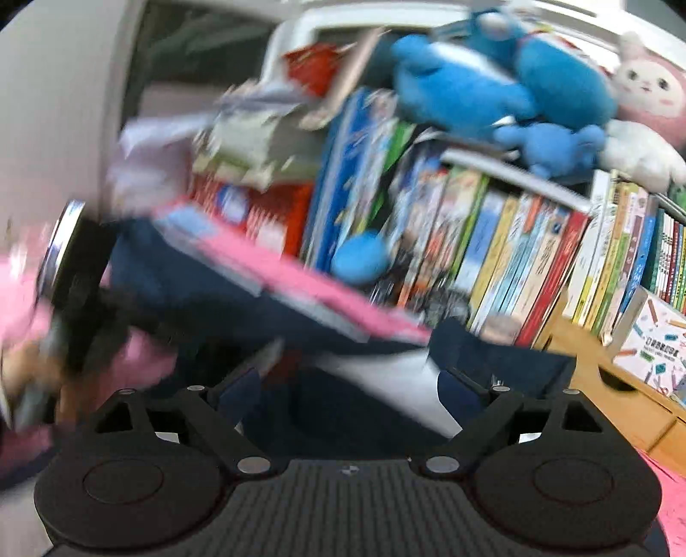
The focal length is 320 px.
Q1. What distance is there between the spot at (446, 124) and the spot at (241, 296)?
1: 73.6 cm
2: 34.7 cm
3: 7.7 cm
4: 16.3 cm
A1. 2

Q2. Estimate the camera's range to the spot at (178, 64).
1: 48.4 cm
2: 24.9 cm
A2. 1

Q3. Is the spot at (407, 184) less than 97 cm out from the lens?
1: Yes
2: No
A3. 1

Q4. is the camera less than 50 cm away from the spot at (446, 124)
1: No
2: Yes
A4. 2

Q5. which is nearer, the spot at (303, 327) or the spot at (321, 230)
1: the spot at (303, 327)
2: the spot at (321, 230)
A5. 1

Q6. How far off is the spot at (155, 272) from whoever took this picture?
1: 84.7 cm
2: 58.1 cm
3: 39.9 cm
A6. 3

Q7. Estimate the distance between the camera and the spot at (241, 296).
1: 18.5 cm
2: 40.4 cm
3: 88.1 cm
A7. 2

